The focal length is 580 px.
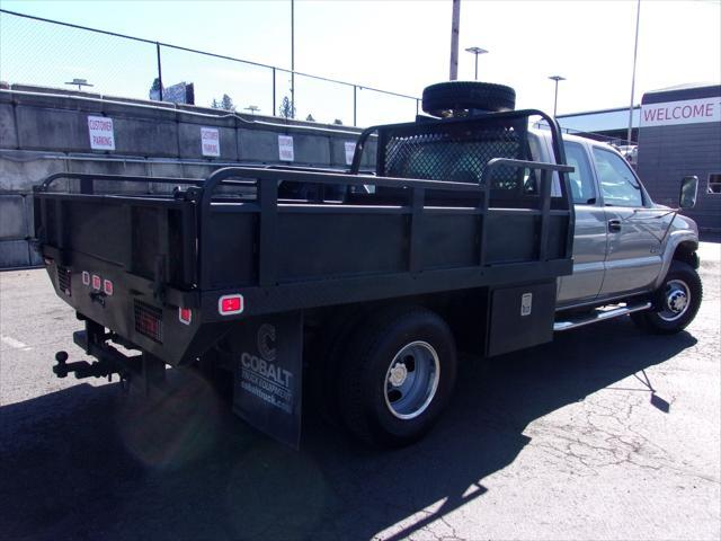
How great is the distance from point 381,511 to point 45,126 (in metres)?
10.1

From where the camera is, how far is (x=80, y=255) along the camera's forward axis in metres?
3.61

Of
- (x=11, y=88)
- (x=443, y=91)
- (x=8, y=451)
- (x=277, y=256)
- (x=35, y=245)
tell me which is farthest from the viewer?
(x=11, y=88)

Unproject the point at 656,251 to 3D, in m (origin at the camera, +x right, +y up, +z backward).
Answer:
(3.20, 0.20, -6.27)

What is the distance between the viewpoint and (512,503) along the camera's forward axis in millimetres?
3143

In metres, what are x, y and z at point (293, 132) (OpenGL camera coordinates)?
(-1.72, 3.53, -14.84)

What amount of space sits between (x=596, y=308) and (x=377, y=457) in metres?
3.57

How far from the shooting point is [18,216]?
10273 millimetres

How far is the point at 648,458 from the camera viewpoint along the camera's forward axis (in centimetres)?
373

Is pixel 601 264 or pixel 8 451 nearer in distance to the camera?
pixel 8 451

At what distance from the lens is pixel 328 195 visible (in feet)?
18.7

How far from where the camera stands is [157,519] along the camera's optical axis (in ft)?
9.45

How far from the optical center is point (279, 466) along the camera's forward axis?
11.3ft

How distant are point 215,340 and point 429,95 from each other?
10.9ft

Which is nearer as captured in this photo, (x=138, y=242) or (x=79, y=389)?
(x=138, y=242)

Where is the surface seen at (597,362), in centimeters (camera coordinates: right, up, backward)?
(235, -91, -575)

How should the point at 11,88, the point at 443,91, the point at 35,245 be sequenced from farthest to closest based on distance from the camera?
the point at 11,88
the point at 443,91
the point at 35,245

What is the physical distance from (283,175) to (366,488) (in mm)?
1793

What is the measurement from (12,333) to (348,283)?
4.71m

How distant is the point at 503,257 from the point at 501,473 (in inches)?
55.5

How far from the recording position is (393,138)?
5.56m

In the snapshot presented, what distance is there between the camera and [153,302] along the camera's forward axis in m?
2.90

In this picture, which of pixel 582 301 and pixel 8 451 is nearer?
pixel 8 451
